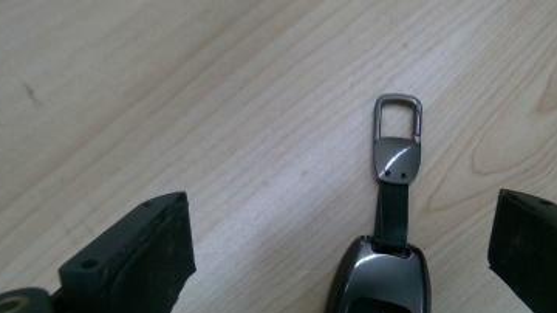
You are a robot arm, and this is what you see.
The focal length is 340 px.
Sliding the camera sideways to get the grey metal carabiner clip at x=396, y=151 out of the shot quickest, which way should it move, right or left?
left
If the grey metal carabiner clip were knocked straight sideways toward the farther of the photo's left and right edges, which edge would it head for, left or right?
left
